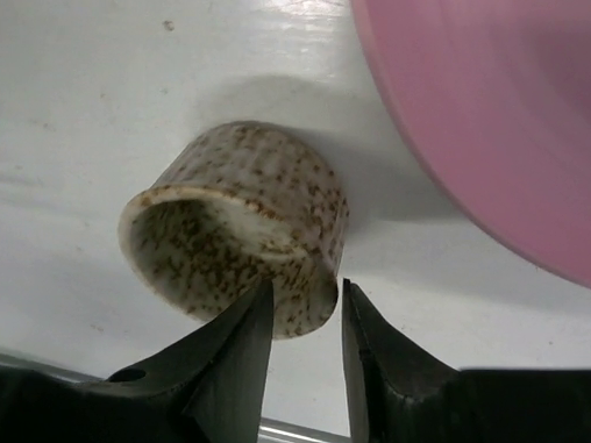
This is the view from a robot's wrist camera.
<question>Distance from camera: which is greater, point (173,243) or point (438,156)?</question>
<answer>point (173,243)</answer>
<question>Does point (461,2) or point (230,40) sit farther from the camera?</question>
<answer>point (230,40)</answer>
<question>How much distance separates the camera from point (517,101) in inches? Roughly is fine. Number only.</question>
<answer>5</answer>
<question>Please report the distance between the lens and point (467,76). Report lengths in inches. Roughly is fine. Number only.</question>
<answer>4</answer>
